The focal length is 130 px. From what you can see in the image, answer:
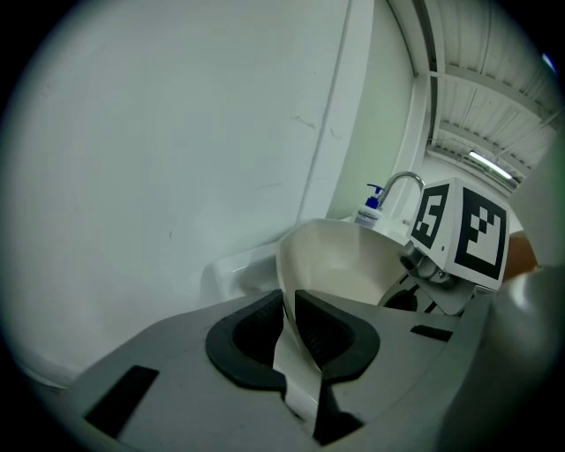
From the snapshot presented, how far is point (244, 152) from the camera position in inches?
5.36

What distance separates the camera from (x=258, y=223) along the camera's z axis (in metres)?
0.196

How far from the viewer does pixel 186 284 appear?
0.542 feet

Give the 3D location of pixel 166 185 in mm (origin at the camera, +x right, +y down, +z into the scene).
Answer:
(-117, -40, 104)

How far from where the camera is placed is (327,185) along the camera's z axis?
9.82 inches

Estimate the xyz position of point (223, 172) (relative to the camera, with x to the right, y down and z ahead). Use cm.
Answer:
(-6.6, -5.9, 13.4)

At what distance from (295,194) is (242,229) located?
9.9 cm

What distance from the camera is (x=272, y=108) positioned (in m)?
0.125

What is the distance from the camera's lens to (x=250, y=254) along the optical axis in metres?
0.188

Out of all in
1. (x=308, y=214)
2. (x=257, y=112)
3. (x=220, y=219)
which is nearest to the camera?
(x=257, y=112)

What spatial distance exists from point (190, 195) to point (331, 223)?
0.250 meters

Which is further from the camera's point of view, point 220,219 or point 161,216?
point 220,219

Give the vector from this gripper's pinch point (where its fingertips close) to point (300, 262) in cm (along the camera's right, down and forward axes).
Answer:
(1.9, 0.7, 10.2)

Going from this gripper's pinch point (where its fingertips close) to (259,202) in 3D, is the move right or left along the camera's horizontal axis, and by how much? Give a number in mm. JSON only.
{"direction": "left", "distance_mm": 42}

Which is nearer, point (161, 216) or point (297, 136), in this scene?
point (161, 216)

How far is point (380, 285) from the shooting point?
0.730 feet

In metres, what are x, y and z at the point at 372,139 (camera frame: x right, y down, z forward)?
(0.432, -0.425, 0.513)

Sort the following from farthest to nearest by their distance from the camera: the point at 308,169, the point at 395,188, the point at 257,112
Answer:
the point at 395,188
the point at 308,169
the point at 257,112

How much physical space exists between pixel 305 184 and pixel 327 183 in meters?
0.057

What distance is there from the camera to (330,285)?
0.215 meters

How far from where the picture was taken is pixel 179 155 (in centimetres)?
10.0

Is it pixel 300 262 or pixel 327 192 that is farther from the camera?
pixel 327 192

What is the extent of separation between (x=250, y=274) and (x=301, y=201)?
0.144m

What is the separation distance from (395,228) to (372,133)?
53.1 cm

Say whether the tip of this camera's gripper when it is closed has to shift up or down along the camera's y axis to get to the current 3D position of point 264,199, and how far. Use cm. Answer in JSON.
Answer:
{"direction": "up", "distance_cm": 9.1}

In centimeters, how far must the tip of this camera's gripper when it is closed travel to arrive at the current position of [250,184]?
12.6

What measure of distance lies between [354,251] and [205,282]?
298 millimetres
